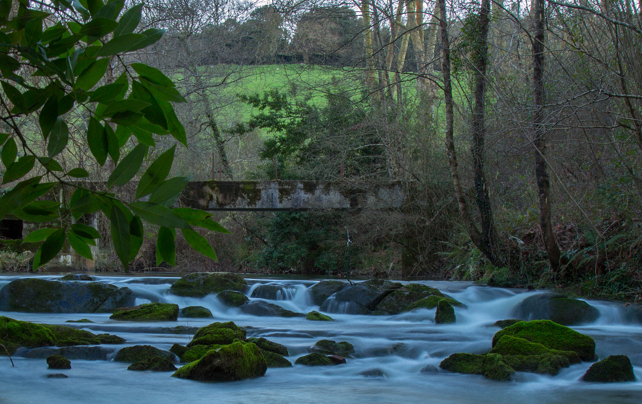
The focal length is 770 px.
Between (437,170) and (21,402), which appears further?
(437,170)

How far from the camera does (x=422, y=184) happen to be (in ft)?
76.2

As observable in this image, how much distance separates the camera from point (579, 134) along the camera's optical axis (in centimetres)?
1623

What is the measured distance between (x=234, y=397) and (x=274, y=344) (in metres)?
2.48

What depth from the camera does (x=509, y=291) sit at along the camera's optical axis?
55.5 feet

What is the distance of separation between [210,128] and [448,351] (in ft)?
81.8

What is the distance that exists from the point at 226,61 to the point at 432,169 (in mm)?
10501

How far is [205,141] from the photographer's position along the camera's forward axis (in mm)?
32561

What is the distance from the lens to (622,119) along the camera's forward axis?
40.7 feet

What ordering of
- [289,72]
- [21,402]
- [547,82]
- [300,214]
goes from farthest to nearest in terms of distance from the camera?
1. [289,72]
2. [300,214]
3. [547,82]
4. [21,402]

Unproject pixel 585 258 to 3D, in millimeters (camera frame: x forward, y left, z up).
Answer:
(16282, -5286, -1160)

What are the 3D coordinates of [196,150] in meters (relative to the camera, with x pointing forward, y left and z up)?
(30.23, 4.91, 2.01)

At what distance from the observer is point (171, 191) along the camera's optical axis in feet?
3.78

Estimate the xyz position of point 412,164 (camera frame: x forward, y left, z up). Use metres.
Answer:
(23.22, -2.62, 1.06)

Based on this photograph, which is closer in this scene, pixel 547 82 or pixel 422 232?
pixel 547 82

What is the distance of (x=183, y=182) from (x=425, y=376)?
29.7 feet

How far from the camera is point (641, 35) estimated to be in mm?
12619

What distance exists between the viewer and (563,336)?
11.2 m

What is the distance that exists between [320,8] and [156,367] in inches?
275

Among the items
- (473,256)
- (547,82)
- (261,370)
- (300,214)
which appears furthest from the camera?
(300,214)

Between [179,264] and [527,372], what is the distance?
71.3 ft

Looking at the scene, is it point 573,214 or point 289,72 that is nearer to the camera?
point 573,214

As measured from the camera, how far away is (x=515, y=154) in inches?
618
